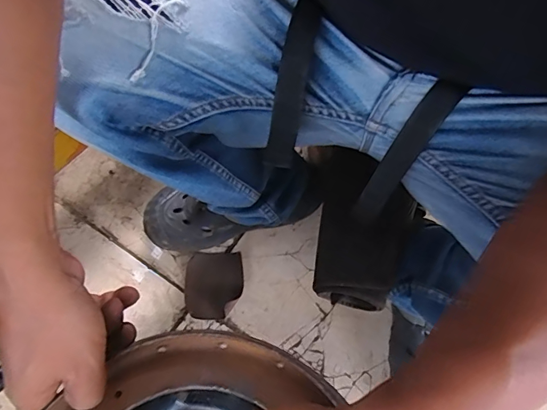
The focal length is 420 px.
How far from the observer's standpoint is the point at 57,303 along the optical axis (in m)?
0.250

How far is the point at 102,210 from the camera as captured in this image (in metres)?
0.700

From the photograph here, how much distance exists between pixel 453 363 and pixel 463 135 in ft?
0.722

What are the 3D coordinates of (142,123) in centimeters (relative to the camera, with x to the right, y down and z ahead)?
(-10.6, -6.6, 34.0)

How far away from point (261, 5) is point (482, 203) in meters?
0.244

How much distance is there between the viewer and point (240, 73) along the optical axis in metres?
0.347

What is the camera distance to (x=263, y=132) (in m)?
0.402

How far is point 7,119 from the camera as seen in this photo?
0.759ft

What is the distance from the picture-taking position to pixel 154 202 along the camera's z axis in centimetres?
65.1

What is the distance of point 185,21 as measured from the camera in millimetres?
327

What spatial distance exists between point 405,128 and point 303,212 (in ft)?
1.022

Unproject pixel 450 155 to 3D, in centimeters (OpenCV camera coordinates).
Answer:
(15.0, -4.2, 35.5)

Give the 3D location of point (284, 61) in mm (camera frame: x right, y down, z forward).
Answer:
(9, -120, 352)

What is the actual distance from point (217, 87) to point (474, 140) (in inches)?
8.53

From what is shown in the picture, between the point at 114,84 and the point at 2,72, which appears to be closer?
the point at 2,72

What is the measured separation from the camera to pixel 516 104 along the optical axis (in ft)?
1.105

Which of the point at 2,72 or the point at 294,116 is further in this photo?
the point at 294,116

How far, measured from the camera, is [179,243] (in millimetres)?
640

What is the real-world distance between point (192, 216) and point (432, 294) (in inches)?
13.82

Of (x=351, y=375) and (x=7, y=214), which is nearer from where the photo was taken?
(x=7, y=214)

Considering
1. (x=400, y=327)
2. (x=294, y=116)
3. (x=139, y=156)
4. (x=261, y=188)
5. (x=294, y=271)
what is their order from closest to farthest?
(x=294, y=116) → (x=139, y=156) → (x=261, y=188) → (x=400, y=327) → (x=294, y=271)

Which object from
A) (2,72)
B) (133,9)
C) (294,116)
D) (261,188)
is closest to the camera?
(2,72)

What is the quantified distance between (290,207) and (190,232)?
0.535ft
